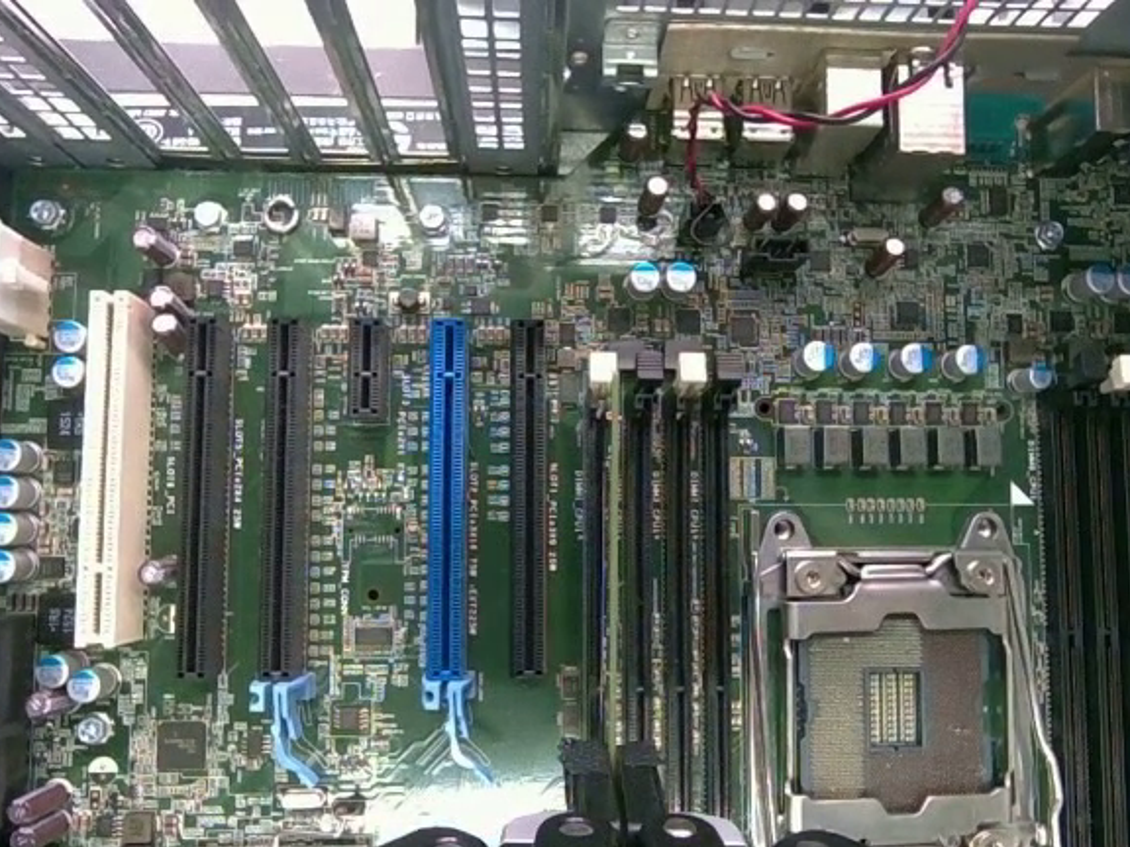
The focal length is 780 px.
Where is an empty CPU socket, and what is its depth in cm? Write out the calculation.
Pixel: (889, 689)
Opposite edges: (748, 681), (1034, 681)
Apparent size = 1034 - 748 = 286 px
Real size ≈ 7.8 cm
Distance = focal length * real size / apparent size = 780 * 7.8 / 286 = 21.3 cm
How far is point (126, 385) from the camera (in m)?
0.190
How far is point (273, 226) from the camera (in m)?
0.206
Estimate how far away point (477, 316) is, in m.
0.207
